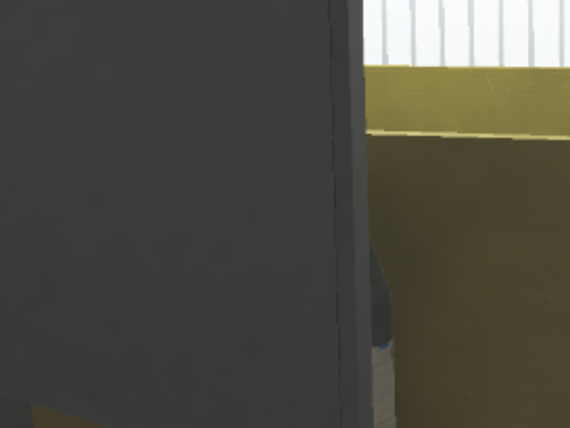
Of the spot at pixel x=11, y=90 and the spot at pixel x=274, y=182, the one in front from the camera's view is the spot at pixel x=274, y=182.
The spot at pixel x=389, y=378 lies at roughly 871 millimetres from the camera.
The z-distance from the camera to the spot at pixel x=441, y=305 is 892 millimetres.
